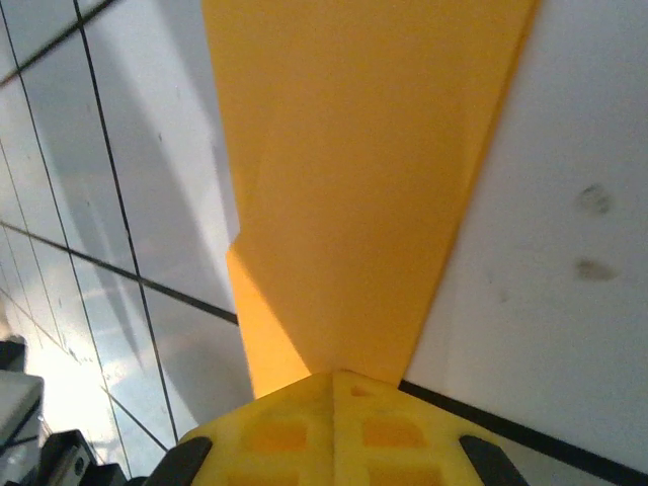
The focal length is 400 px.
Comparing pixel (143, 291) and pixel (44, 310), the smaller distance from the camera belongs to pixel (143, 291).
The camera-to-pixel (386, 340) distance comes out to 75 mm.
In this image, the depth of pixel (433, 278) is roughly 72 mm.
